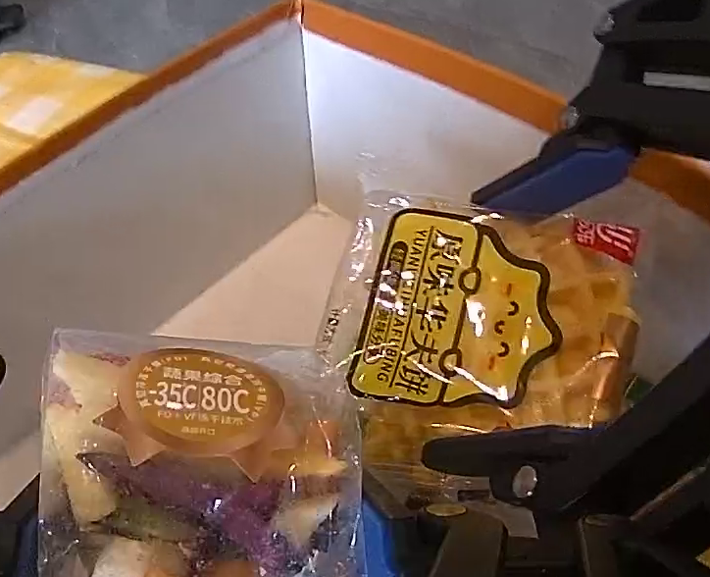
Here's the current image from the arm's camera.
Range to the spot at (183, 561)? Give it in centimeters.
11.3
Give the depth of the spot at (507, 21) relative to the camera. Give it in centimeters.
125.0
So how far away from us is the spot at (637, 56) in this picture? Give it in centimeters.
15.7
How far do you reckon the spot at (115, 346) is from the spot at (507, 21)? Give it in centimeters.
126.1
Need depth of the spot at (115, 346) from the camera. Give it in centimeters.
13.8
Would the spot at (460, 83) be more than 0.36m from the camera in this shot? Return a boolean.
False
